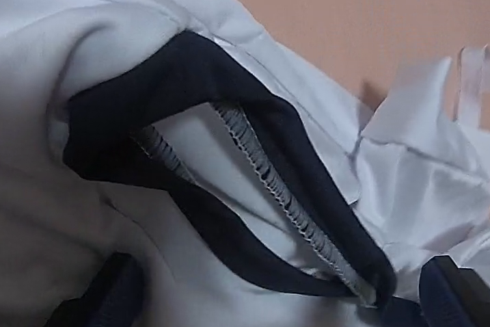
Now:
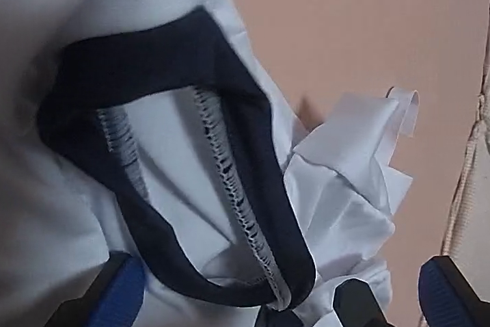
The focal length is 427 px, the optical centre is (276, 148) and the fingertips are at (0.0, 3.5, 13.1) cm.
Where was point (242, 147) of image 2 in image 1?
[279, 150]
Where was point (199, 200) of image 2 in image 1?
[258, 206]
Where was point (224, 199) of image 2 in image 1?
[273, 204]
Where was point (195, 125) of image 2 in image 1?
[224, 138]
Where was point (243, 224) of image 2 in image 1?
[297, 226]
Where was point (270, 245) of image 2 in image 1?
[332, 241]
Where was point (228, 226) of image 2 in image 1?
[287, 229]
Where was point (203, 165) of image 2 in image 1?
[245, 175]
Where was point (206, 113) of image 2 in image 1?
[229, 125]
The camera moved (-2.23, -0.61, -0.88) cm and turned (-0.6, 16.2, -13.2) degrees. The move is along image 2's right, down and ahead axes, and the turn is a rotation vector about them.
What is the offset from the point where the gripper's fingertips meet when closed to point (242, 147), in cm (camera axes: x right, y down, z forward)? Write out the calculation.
Match in image 1: (279, 150)
Lens distortion: small
Corrected for the turn = (279, 150) rotated by (0.6, -16.2, 13.2) degrees = (156, 132)
Parallax in x = 156 - 242 = -86 px
Pixels from centre = 156 - 276 = -120 px
Depth = (focal length * move right - pixels from centre * move ahead) / parallax = (427 * (-2.23) - (-120) * (-0.88)) / (-86) = (-952.21 - 105.6) / (-86) = -1057.81 / (-86) = 12.3 cm
Right of the camera = (x - centre x) * depth / focal length = (242 - 276) * 12.3 / 427 = -1.0 cm
Down from the camera = (y - centre y) * depth / focal length = (147 - 148) * 12.3 / 427 = 0.0 cm
From the fingertips = (right, down, depth) - fingertips = (-1.0, 0.0, 12.3) - (0.0, 3.5, 13.1) = (-1.0, -3.5, -0.8) cm
Between the fingers? no
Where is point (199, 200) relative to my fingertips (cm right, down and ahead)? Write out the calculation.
Match in image 1: (258, 206)
Lens distortion: small
Corrected for the turn = (258, 206) rotated by (0.6, -16.2, 13.2) degrees = (120, 184)
Parallax in x = 120 - 199 = -79 px
Pixels from centre = 120 - 276 = -156 px
Depth = (focal length * move right - pixels from centre * move ahead) / parallax = (427 * (-2.23) - (-156) * (-0.88)) / (-79) = (-952.21 - 137.28) / (-79) = -1089.49 / (-79) = 13.8 cm
Right of the camera = (x - centre x) * depth / focal length = (199 - 276) * 13.8 / 427 = -2.5 cm
Down from the camera = (y - centre y) * depth / focal length = (200 - 148) * 13.8 / 427 = 1.7 cm
From the fingertips = (right, down, depth) - fingertips = (-2.5, 1.7, 13.8) - (0.0, 3.5, 13.1) = (-2.5, -1.8, 0.7) cm
Between the fingers? maybe
